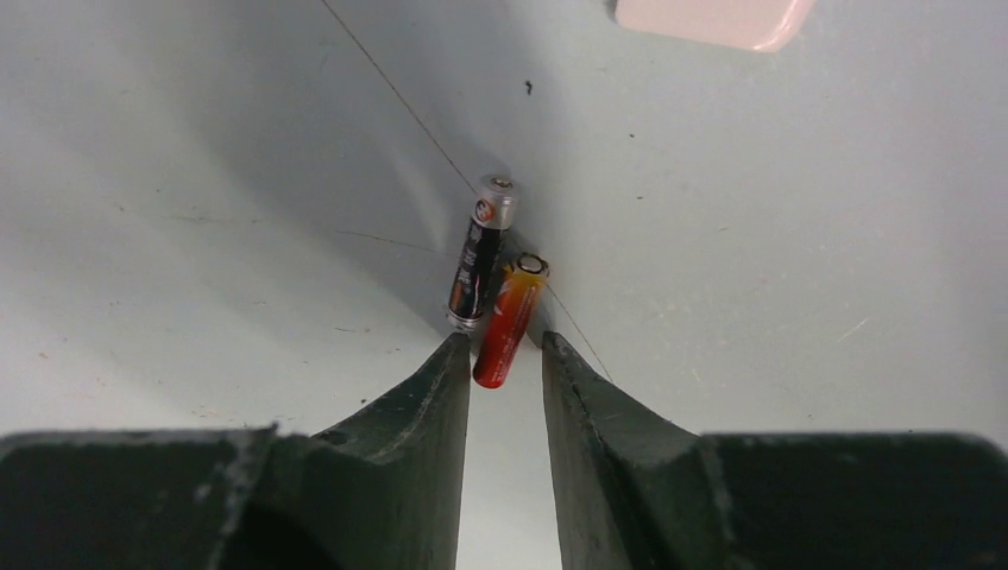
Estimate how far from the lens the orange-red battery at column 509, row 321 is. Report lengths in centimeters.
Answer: 14 centimeters
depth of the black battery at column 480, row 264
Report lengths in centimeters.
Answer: 12 centimeters
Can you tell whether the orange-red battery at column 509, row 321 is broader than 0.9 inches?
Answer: nope
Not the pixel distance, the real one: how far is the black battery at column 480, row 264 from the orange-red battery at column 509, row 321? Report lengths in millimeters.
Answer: 19 millimeters
